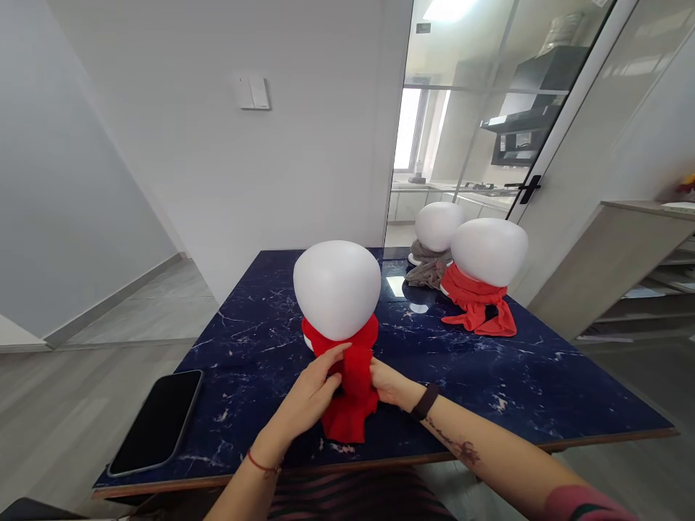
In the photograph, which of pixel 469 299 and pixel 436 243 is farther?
pixel 436 243

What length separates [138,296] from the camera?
1.893 metres

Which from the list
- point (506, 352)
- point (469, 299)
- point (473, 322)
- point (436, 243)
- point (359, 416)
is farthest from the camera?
point (436, 243)

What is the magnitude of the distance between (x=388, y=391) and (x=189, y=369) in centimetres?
38.6

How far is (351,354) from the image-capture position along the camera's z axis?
349mm

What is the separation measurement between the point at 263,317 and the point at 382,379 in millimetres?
351

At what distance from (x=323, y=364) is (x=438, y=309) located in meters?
0.390

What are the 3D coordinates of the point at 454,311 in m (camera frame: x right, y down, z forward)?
(0.282, 0.176, 0.582)

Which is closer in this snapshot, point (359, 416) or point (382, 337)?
point (359, 416)

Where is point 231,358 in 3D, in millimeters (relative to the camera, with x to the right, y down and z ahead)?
(-234, 265, 459)

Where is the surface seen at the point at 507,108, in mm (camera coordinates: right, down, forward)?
(1313, -1659, 1819)

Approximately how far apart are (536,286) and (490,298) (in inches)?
40.44

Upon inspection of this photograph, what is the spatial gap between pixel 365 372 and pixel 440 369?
0.178 metres

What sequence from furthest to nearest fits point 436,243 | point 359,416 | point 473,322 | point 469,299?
point 436,243, point 469,299, point 473,322, point 359,416

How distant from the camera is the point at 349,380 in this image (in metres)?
0.336

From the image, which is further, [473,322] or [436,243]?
[436,243]

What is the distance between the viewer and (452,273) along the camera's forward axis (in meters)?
0.614

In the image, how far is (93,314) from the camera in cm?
175.6

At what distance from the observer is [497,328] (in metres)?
0.509

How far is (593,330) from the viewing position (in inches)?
53.45

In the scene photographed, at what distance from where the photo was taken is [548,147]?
0.969 metres

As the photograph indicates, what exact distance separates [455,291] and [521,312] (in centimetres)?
18.6

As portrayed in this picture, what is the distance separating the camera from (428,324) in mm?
533
